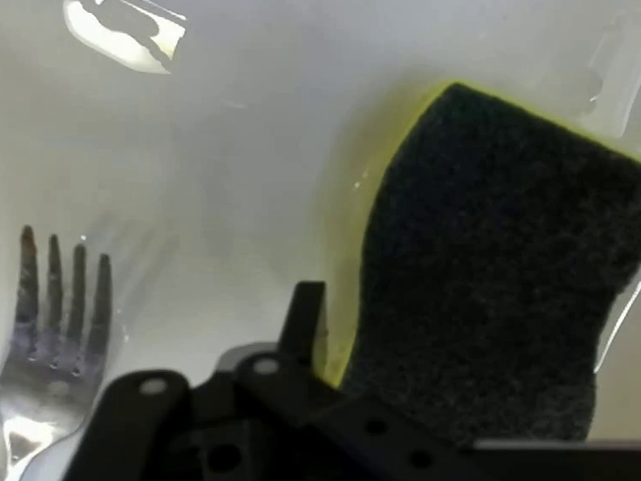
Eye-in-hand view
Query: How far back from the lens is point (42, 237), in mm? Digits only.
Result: 180
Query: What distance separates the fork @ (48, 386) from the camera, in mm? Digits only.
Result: 187
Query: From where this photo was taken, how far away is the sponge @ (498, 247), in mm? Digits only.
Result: 169
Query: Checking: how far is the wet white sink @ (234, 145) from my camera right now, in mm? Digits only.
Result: 171
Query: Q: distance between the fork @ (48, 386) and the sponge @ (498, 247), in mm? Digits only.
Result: 134
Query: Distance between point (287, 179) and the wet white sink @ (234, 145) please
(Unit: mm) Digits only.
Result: 17
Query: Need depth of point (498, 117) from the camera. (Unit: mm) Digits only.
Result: 162
